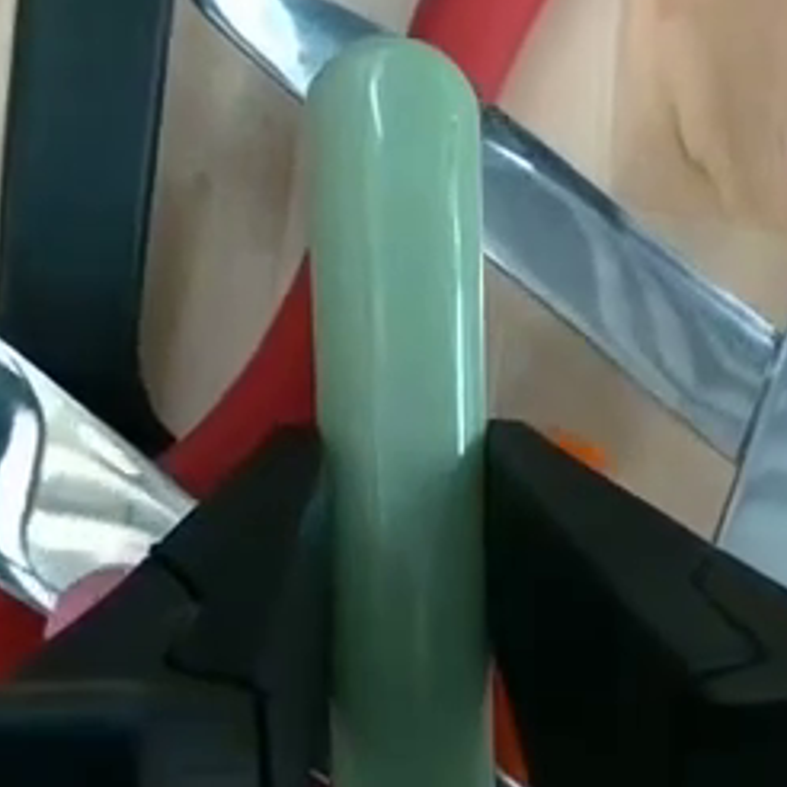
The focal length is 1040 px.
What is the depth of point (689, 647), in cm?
6.3
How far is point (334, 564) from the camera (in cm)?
9.6
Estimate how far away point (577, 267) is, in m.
0.13
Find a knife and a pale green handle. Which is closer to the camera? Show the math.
Knife: at (683, 337), depth ≈ 12.7 cm
Pale green handle: at (398, 260), depth ≈ 9.6 cm
Comparison: 9.6 < 12.7
Closer to the camera: pale green handle
